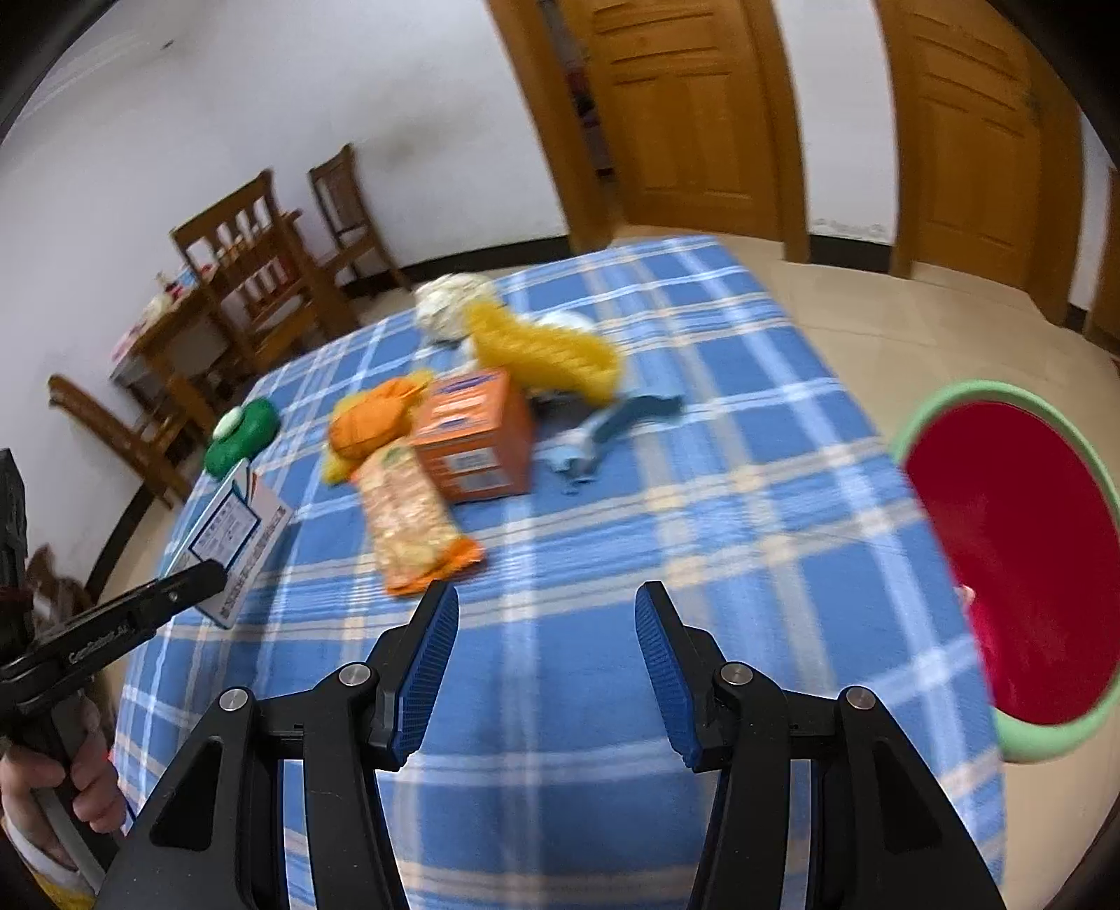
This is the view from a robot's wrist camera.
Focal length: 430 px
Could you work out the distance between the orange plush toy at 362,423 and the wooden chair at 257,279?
133 centimeters
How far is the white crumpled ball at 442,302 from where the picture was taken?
30 centimeters
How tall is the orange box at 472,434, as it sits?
5 centimeters
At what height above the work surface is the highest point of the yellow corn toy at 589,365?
7 centimeters
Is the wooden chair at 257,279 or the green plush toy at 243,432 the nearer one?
the green plush toy
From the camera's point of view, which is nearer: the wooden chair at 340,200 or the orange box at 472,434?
the orange box
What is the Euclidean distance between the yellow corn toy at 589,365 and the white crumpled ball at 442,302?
18 centimeters
